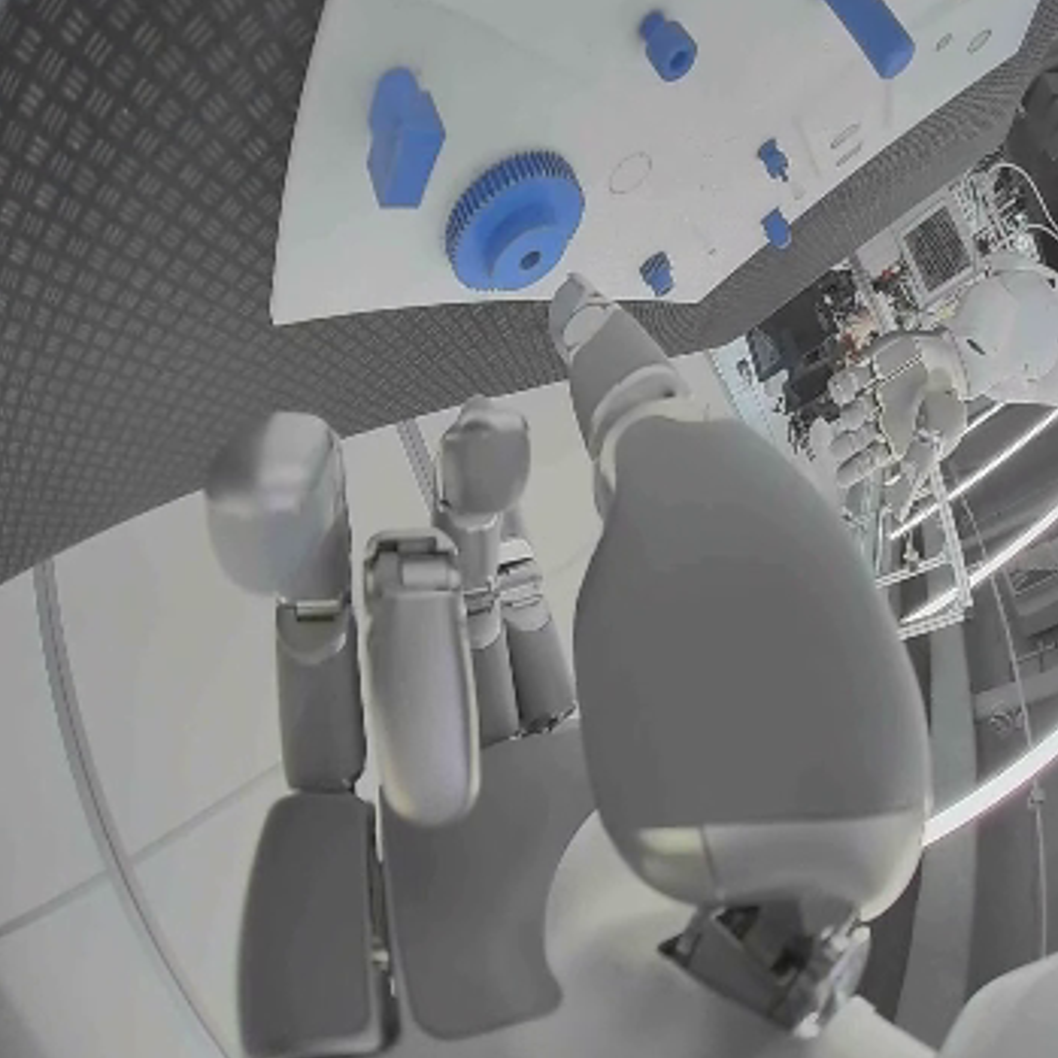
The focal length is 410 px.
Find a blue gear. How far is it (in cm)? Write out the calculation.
Location: (513, 222)
Edges: (460, 278), (567, 171)
Size in the image = √((567 - 460)² + (278 - 171)²) = 151 px
Physical size ≈ 5.7 cm
Distance = focal length × physical size / size in the image = 410 × 5.7 / 151 = 15.5 cm
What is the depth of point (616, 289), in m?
0.296
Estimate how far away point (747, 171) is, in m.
0.223
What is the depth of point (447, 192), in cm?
13.3
